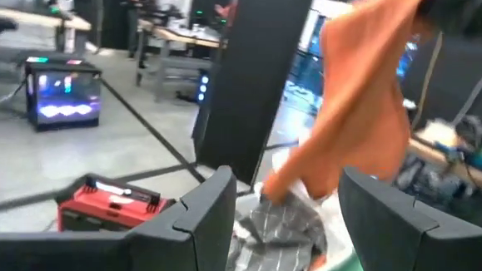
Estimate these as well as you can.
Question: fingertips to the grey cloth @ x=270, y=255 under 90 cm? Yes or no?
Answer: yes

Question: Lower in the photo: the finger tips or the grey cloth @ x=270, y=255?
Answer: the grey cloth @ x=270, y=255

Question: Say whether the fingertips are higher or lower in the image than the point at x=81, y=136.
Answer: lower

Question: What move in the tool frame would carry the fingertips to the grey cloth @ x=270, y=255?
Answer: 0.4 cm to the right, 28.8 cm down, 25.3 cm forward

